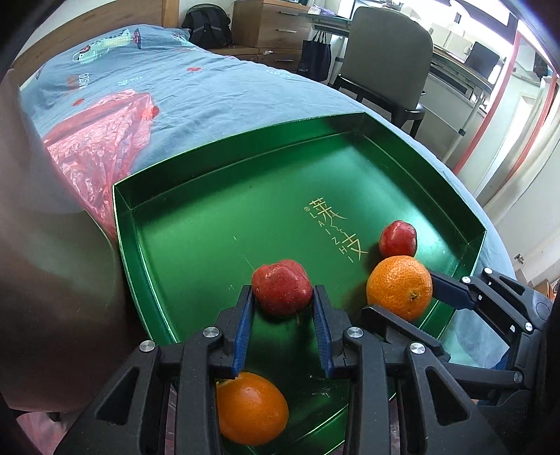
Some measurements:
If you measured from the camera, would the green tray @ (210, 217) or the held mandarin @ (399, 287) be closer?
The held mandarin is the nearer one.
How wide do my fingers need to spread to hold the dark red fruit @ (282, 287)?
My estimate is 2.9 cm.
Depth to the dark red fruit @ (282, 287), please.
10.3 cm or so.
